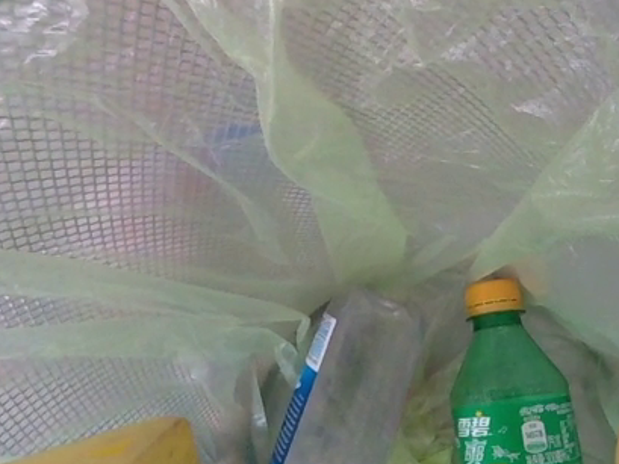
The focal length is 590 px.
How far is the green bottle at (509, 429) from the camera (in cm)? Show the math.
Actual size ~ 5.8 cm
Endpoints: (456, 439), (574, 419)
Apparent size = sqrt((574 - 456)**2 + (439 - 419)**2) = 120 px
Depth = focal length * actual size / apparent size = 590 * 5.8 / 120 = 28.5 cm
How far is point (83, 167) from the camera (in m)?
0.15
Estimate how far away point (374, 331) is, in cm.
35.0
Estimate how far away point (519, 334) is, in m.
0.31
